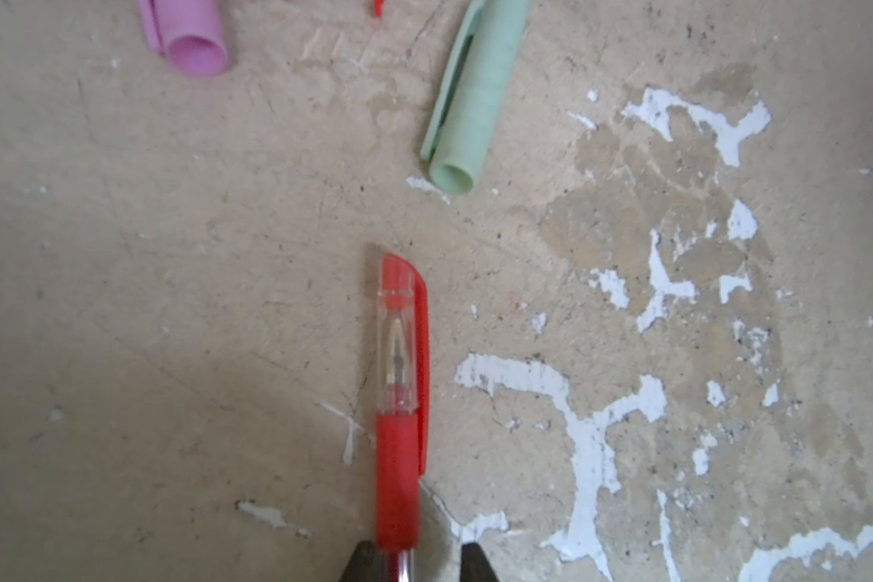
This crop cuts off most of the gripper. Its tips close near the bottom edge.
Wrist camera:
how far is the hand from the pale green pen at (485, 49) at the finger tips
Round it.

5 in

Going by the picture from the wrist, should the gripper shift up or shift down to point at the red pen at (402, 297)?

up

Camera distance of the red pen at (402, 297)? Round it.

4 in

